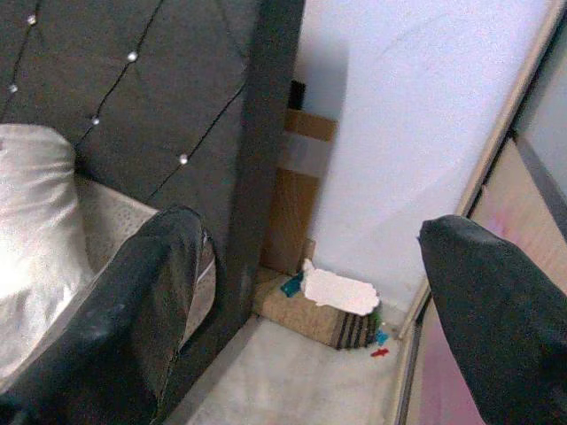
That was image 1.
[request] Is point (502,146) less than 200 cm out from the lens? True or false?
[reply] True
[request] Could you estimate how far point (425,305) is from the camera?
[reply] 107.3 cm
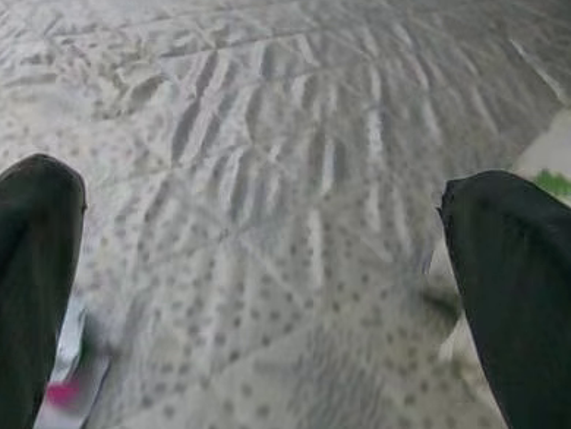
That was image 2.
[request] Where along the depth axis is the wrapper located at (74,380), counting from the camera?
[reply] 36.6 cm
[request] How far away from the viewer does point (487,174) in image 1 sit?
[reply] 89.9 cm
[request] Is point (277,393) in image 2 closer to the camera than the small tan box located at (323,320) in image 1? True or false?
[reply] True
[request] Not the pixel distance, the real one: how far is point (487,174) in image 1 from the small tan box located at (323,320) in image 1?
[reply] 59.3 cm
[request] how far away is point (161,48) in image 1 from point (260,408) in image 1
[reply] 84.0 cm
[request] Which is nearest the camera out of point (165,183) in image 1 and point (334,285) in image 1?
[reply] Point (165,183) in image 1
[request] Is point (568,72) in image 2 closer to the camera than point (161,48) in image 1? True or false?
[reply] False
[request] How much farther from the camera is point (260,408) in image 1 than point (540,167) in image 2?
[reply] 41.4 cm
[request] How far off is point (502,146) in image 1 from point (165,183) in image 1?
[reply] 80.9 cm
